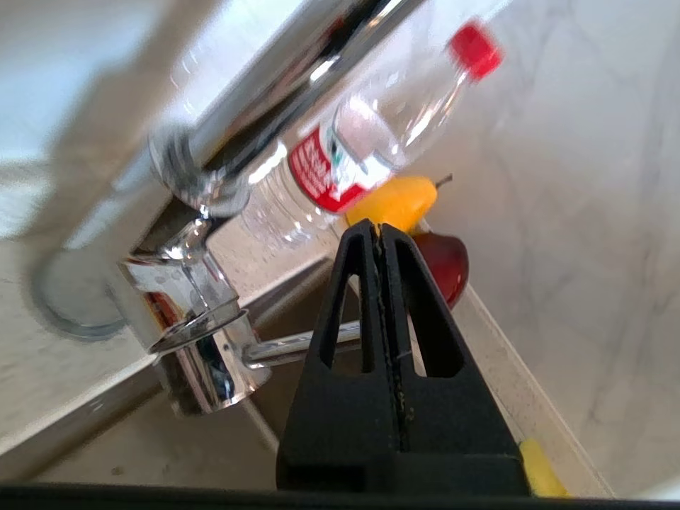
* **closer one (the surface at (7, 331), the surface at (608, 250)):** the surface at (7, 331)
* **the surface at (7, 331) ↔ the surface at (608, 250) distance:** 48 cm
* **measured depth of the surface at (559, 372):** 50 cm
